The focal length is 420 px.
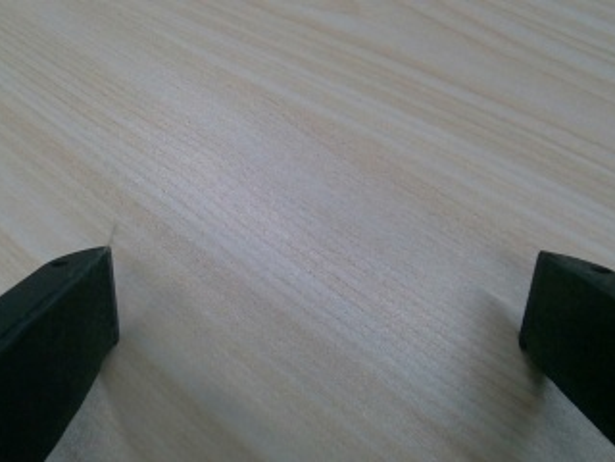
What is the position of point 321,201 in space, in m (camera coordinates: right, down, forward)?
(0.004, -0.008, 0.114)

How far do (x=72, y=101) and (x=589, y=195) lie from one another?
15.4 centimetres

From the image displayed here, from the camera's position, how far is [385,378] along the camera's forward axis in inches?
3.70

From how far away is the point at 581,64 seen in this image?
0.144 m

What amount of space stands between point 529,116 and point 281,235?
3.40 inches

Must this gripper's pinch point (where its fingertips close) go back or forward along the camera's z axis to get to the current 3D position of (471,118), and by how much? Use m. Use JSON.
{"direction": "forward", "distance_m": 0.018}

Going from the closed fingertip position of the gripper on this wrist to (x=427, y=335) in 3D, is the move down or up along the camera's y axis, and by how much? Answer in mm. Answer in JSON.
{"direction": "down", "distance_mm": 18}

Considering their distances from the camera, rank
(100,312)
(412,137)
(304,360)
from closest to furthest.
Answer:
(100,312), (304,360), (412,137)

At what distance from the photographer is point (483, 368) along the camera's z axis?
0.097 metres

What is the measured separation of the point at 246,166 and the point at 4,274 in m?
0.068

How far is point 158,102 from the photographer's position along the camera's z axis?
126mm

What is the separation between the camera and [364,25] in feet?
0.485

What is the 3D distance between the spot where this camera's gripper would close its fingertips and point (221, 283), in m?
0.025

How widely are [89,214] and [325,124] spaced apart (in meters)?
0.072

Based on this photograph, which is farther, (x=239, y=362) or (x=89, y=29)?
(x=89, y=29)

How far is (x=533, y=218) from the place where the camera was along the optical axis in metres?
0.116

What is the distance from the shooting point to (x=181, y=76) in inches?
5.19

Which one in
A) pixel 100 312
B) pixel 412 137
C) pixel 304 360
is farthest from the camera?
pixel 412 137

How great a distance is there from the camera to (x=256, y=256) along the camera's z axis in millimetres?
105

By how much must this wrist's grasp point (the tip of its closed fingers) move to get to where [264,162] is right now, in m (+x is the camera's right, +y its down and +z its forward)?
(-0.013, -0.026, 0.006)

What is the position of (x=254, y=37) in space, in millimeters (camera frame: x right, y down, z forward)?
(-18, -66, 142)

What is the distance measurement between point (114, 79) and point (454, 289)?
0.119 meters

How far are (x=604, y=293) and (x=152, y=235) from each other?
9.4 cm

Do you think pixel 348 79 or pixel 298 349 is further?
pixel 348 79

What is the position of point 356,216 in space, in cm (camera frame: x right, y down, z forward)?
(1.3, -0.4, 11.3)

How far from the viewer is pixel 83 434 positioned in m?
0.084
